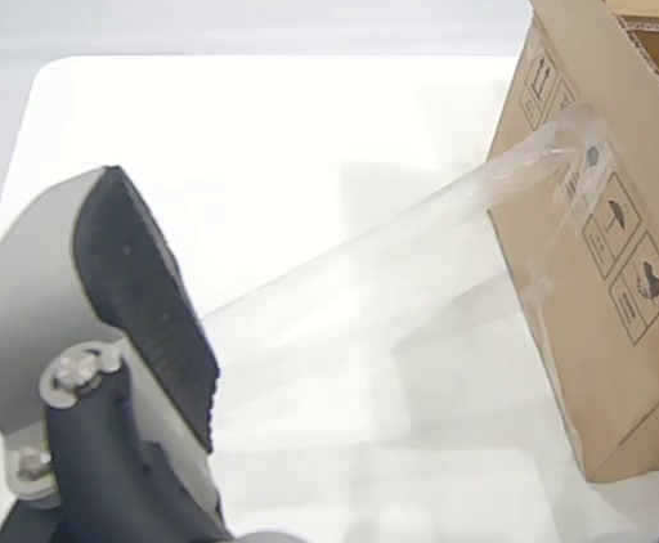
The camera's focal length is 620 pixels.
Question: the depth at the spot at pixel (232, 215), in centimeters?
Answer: Its depth is about 45.2 cm.

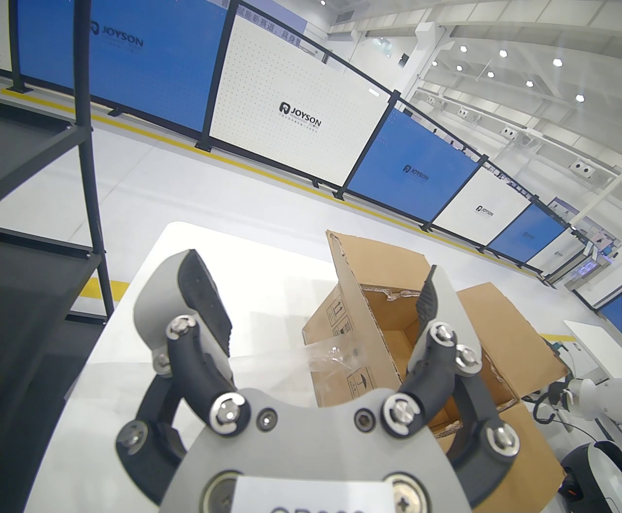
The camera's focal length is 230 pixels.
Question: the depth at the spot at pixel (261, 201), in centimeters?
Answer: Its depth is about 197.2 cm.

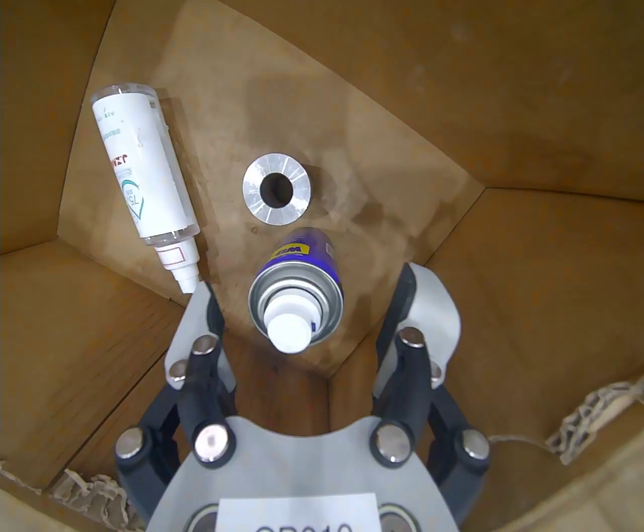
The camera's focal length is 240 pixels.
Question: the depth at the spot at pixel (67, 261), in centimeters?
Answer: Its depth is about 19.5 cm.

